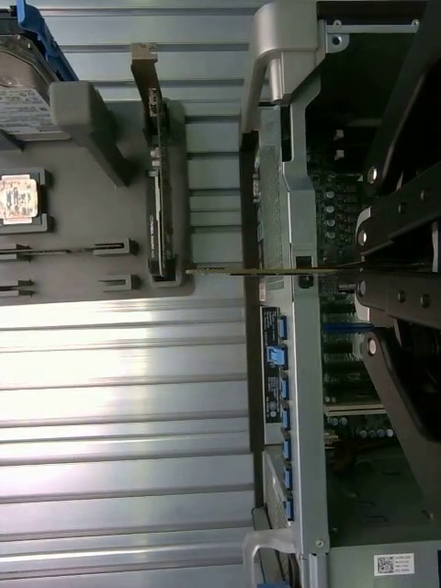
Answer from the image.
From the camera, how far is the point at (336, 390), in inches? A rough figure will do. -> I'd say 15 inches.
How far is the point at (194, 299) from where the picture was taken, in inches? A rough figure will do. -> Depth: 15 inches.
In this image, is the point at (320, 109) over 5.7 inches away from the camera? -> Yes
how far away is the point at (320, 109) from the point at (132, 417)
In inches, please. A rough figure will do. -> 14 inches or so.
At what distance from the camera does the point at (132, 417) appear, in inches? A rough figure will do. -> 15 inches or so.
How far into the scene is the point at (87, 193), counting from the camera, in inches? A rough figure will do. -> It's roughly 15 inches from the lens.
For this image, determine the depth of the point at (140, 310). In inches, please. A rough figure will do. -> 15 inches.
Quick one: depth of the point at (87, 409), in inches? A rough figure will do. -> Roughly 15 inches.
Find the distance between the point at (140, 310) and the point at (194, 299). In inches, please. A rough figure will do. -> Close to 2 inches.
